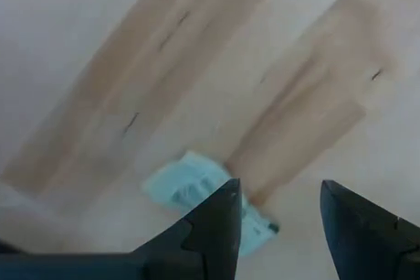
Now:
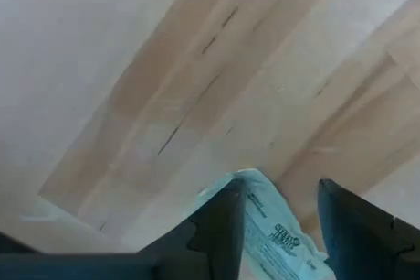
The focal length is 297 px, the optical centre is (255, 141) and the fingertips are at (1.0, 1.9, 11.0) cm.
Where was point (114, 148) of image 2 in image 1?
[77, 134]
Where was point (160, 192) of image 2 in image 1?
[120, 174]
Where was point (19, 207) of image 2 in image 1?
out of view
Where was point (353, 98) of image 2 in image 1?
[289, 87]
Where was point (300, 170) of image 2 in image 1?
[246, 152]
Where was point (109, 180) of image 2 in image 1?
[71, 164]
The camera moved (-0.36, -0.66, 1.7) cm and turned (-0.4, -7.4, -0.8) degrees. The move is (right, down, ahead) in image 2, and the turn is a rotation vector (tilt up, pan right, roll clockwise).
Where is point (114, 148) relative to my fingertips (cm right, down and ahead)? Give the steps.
Same point in image 1: (77, 134)
Lens distortion: small
Without the rotation = (77, 134) rotated by (0.4, 7.4, 0.8) degrees = (126, 130)
Parallax in y = 130 - 148 = -18 px
Pixels from centre = 130 - 141 = -11 px
Depth = (focal length * move down - pixels from centre * move ahead) / parallax = (297 * (-0.66) - (-11) * 1.7) / (-18) = (-196.02 - (-18.7)) / (-18) = -177.32 / (-18) = 9.9 cm
Right of the camera = (x - centre x) * depth / focal length = (114 - 255) * 9.9 / 297 = -4.7 cm
Down from the camera = (y - centre y) * depth / focal length = (148 - 141) * 9.9 / 297 = 0.2 cm
Offset = (right, down, depth) - fingertips = (-4.7, 0.2, 9.9) - (1.0, 1.9, 11.0) = (-5.7, -1.7, -1.1) cm
Would closing now pinch that exact spot? no
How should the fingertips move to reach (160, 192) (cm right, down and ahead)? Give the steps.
Same point in image 1: (120, 174)
Lens distortion: small
Without the rotation = (120, 174) rotated by (0.4, 7.4, 0.8) degrees = (164, 169)
Parallax in y = 169 - 192 = -23 px
Pixels from centre = 169 - 141 = 28 px
Depth = (focal length * move down - pixels from centre * move ahead) / parallax = (297 * (-0.66) - 28 * 1.7) / (-23) = (-196.02 - 47.6) / (-23) = -243.62 / (-23) = 10.6 cm
Right of the camera = (x - centre x) * depth / focal length = (160 - 255) * 10.6 / 297 = -3.4 cm
Down from the camera = (y - centre y) * depth / focal length = (192 - 141) * 10.6 / 297 = 1.8 cm
Offset = (right, down, depth) - fingertips = (-3.4, 1.8, 10.6) - (1.0, 1.9, 11.0) = (-4.4, -0.1, -0.4) cm
Would closing now pinch that exact spot? maybe
